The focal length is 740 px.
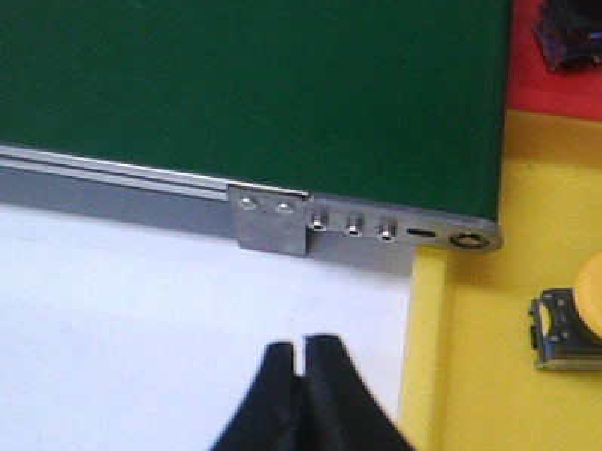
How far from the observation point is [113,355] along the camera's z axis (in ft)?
1.14

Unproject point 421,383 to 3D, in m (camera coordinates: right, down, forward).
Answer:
(0.051, 0.067, 0.317)

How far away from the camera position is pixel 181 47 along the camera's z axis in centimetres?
32.6

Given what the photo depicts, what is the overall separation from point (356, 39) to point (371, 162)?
0.06 meters

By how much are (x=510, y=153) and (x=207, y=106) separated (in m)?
0.16

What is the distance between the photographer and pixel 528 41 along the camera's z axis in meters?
0.41

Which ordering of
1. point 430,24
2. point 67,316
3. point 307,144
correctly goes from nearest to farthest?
point 307,144 → point 430,24 → point 67,316

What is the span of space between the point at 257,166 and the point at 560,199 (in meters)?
0.17

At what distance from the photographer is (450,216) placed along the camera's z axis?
298 mm

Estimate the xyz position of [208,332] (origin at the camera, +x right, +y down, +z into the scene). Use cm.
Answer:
(-4.3, 5.0, 35.1)

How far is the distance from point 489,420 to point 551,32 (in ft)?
0.66

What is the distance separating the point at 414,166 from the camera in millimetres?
306

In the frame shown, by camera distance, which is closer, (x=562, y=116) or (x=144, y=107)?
(x=144, y=107)

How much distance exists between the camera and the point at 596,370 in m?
0.34

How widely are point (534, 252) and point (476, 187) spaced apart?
8.1 centimetres

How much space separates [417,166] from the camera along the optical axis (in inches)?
12.04

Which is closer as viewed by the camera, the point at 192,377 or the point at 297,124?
the point at 297,124

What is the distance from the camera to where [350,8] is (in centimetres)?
33.4

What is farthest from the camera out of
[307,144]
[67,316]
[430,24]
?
[67,316]

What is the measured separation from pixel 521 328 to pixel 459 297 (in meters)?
0.03

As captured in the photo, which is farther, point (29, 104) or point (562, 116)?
point (562, 116)

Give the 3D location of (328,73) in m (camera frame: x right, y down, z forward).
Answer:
(0.012, -0.067, 0.322)

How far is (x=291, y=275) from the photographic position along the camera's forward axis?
0.36 m
